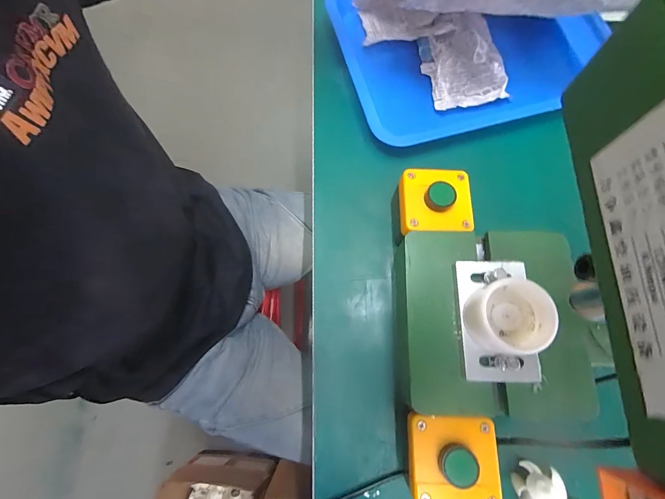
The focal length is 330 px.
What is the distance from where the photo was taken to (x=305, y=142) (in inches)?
38.79

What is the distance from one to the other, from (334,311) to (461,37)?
40.2cm

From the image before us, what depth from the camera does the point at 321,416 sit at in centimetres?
33.7

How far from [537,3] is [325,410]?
459 millimetres

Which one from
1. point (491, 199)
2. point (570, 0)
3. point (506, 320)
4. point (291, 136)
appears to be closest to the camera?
point (506, 320)

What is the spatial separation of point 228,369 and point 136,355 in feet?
0.394

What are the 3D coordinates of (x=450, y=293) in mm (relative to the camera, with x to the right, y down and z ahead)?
(111, 41, 308)

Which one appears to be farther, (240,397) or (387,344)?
(240,397)

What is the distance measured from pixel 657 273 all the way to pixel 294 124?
1002 millimetres

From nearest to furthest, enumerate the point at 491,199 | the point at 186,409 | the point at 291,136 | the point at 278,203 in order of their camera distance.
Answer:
the point at 491,199 < the point at 186,409 < the point at 278,203 < the point at 291,136

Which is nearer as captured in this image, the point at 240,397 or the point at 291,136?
the point at 240,397

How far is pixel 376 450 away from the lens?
31.7cm

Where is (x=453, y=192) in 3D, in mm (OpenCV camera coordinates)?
(117, -55, 316)

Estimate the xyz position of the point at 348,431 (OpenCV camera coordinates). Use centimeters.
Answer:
(1.6, 18.3, 32.9)

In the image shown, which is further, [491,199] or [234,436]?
[234,436]

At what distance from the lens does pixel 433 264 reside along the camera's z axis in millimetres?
313

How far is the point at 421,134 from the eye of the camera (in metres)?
0.374

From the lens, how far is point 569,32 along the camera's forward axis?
1.429 ft

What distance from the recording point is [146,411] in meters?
0.920

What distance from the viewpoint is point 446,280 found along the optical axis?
309 millimetres

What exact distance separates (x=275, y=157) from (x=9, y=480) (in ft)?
3.344

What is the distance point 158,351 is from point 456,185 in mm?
387

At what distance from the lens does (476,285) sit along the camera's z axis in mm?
285
